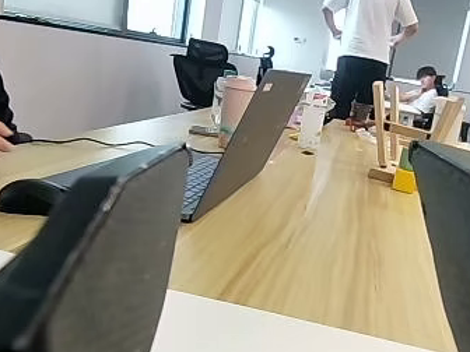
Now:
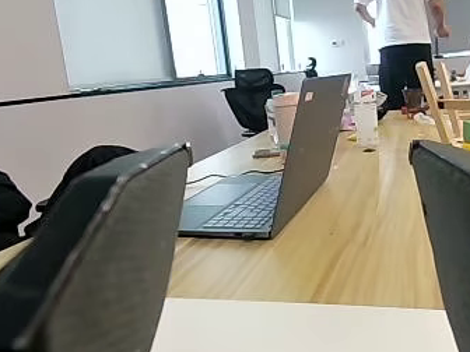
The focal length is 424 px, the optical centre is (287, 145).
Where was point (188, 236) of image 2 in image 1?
hidden
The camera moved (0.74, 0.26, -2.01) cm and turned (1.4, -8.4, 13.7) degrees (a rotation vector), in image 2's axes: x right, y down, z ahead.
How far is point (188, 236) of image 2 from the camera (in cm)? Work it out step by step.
Same point in image 1: hidden, so can't triangulate
Depth by eye ≈ 61.7 cm
